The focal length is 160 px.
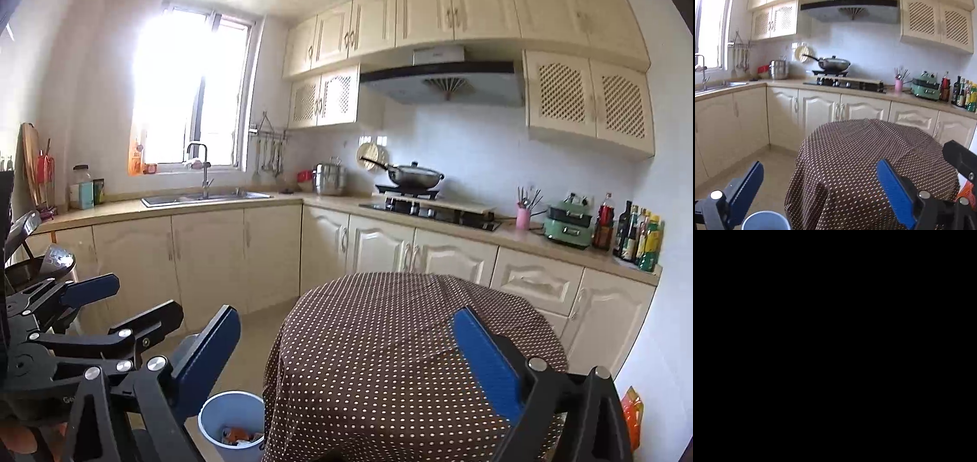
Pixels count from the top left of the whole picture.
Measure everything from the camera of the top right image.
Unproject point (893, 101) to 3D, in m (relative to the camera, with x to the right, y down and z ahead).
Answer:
(0.437, -0.098, 1.139)

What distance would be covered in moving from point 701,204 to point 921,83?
1.381 meters

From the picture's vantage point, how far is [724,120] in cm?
106.2

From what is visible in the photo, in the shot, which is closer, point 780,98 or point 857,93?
point 857,93

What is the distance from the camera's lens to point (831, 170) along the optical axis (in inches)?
15.13

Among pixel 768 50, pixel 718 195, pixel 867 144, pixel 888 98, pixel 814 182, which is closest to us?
pixel 718 195

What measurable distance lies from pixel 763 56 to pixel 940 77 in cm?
227.3

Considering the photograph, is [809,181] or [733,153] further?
[733,153]

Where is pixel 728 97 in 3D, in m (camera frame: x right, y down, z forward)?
(-0.870, -0.147, 1.074)

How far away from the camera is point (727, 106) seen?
107.8cm

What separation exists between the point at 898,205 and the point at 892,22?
177.2 cm

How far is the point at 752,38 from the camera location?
5.628ft

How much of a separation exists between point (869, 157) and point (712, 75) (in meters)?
1.776

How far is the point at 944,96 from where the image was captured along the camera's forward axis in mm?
1255

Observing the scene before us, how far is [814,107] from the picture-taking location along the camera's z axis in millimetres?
1380

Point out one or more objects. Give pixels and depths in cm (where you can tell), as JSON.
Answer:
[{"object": "brown dotted cloth", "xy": [857, 153], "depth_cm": 47.9}, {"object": "wok", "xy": [833, 64], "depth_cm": 144.3}, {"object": "sink", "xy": [707, 90]}]

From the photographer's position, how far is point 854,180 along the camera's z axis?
1.143 feet

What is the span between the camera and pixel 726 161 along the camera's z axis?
1109 mm
